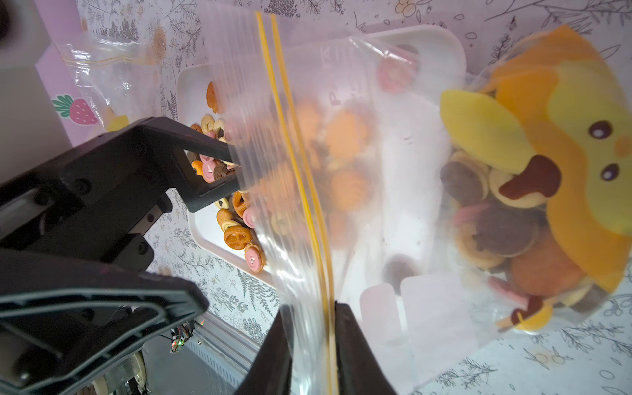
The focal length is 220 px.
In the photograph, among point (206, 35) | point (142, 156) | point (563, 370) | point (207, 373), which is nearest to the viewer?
point (142, 156)

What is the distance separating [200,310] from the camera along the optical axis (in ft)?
0.239

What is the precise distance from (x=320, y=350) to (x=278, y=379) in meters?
0.020

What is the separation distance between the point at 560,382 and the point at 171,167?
0.313 meters

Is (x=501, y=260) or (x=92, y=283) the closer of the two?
(x=92, y=283)

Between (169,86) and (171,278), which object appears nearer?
(171,278)

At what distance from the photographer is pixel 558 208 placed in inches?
3.98

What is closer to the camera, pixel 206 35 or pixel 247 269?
pixel 206 35

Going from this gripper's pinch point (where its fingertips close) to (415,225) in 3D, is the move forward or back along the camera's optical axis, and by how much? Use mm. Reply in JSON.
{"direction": "forward", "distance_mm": 97}

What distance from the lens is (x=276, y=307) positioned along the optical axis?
0.330m

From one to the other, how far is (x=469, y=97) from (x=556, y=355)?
19.8 centimetres

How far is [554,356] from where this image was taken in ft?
0.537

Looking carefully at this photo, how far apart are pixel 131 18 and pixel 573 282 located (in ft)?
2.141

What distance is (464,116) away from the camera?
0.330ft

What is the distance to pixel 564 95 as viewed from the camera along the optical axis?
91 mm

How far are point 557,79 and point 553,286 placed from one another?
89 millimetres

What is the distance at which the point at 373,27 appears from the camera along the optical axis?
189mm

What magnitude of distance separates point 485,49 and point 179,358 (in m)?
0.805

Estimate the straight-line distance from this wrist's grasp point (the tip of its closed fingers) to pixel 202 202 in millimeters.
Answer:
108

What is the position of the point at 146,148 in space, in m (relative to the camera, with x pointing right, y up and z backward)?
(-0.102, 0.026, -0.136)

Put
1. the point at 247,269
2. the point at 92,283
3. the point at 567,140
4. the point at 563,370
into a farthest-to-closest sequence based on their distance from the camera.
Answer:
the point at 247,269
the point at 563,370
the point at 567,140
the point at 92,283

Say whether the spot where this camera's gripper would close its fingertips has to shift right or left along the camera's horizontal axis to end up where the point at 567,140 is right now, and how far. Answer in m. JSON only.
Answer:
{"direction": "right", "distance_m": 0.110}

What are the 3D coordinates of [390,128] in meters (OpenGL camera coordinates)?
(0.069, 0.053, -0.193)

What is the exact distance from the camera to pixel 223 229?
0.321 metres

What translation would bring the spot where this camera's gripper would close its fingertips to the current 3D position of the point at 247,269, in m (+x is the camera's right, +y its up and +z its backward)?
(-0.098, -0.055, -0.237)

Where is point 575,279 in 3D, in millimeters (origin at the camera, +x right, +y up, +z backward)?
(124, -38, -104)

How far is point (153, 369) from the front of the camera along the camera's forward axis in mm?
726
